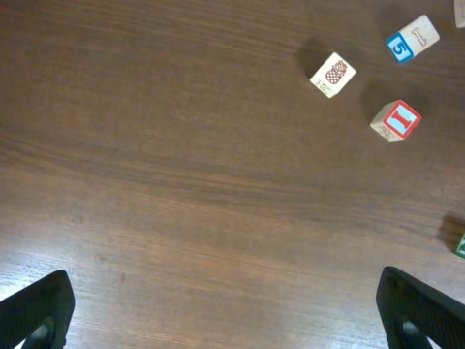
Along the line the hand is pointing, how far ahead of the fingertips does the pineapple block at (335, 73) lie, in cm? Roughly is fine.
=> It's 26cm.
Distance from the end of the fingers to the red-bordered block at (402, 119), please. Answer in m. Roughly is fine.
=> Close to 0.30m.
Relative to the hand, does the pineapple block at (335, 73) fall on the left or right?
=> Going by the photo, right.
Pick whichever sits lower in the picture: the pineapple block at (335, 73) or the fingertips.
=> In the picture, the fingertips appear lower than the pineapple block at (335, 73).
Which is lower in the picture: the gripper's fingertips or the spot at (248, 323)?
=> The spot at (248, 323) is lower in the picture.
